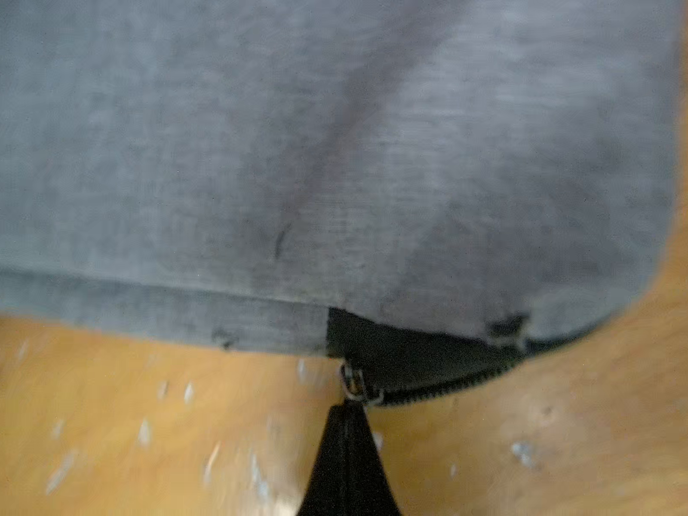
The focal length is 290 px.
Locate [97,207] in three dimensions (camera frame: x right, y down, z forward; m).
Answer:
(-0.079, -0.015, 0.090)

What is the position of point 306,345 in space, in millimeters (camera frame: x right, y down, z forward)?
(-13, 28, 100)

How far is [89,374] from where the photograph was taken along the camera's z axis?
0.112m

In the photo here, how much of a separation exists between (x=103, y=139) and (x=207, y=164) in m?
0.036

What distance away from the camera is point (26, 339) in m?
0.116

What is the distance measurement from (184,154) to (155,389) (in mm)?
84

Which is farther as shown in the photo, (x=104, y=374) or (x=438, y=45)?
(x=104, y=374)

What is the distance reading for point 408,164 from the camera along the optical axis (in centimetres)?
8.0

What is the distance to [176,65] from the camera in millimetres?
87

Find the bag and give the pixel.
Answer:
(280, 156)

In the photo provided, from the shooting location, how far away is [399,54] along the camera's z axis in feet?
0.268

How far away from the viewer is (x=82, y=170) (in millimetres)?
89

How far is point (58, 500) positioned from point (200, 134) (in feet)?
0.475

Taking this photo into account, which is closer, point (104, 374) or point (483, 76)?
point (483, 76)

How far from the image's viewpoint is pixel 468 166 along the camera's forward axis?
8.0 centimetres

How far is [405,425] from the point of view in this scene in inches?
3.85

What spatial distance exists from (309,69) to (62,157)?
83mm
